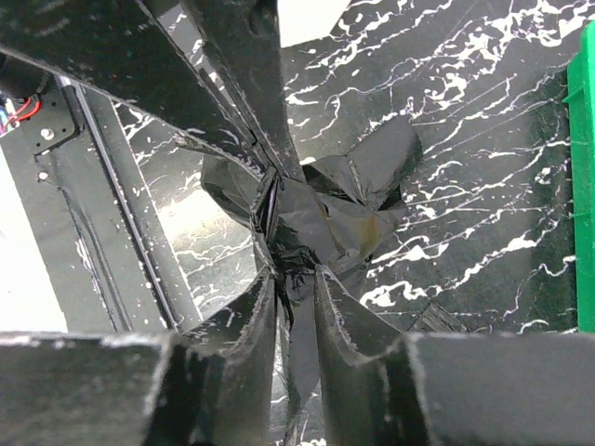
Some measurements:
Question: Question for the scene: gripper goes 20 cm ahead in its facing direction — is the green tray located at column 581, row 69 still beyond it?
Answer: Yes.

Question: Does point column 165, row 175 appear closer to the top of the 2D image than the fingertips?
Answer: Yes.

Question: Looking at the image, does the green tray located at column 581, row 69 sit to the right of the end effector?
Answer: Yes.

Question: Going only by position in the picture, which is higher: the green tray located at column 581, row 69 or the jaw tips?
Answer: The green tray located at column 581, row 69.

